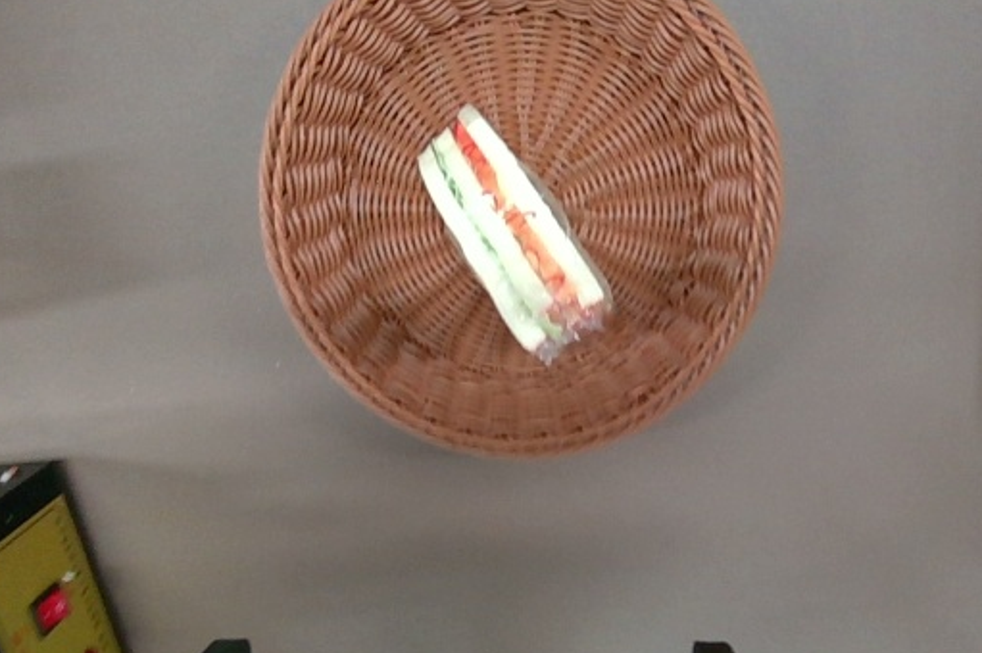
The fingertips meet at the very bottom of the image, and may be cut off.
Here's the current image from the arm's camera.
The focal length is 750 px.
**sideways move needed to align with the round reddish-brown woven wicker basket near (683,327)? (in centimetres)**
Estimate: 10.7 centimetres right.

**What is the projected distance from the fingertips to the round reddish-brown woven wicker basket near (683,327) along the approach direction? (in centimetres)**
Estimated 31.3 centimetres.

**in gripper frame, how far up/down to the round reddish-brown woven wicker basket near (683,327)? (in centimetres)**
The gripper should go 5.5 centimetres up.

